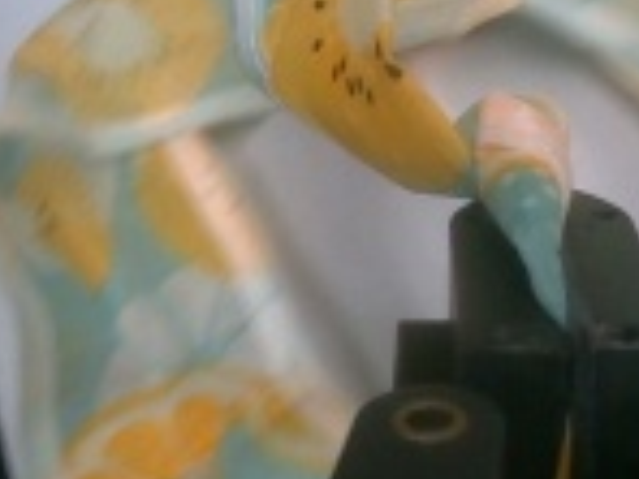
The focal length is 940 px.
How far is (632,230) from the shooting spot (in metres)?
0.104

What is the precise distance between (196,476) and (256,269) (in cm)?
3.9

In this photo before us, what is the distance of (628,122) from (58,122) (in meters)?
0.120

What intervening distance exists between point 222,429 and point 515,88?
8.7 centimetres

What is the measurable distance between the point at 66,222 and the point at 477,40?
0.305 feet

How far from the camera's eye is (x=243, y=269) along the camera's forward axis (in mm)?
183

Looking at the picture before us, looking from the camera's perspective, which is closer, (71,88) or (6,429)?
(6,429)

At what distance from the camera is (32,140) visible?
0.687 ft

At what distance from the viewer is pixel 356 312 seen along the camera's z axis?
177 mm

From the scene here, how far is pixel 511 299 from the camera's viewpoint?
89mm

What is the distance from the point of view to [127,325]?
0.188 m

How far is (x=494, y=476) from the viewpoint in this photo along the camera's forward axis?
66mm

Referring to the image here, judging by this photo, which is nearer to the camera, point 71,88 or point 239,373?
point 239,373

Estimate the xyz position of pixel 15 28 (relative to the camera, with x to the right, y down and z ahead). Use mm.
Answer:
(-72, -51, 236)

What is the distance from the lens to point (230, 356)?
176 mm

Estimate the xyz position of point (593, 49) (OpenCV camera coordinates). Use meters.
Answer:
(0.055, -0.038, 0.181)

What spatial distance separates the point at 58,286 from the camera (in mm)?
198

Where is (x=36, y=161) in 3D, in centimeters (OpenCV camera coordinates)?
(-5.9, -1.7, 21.0)
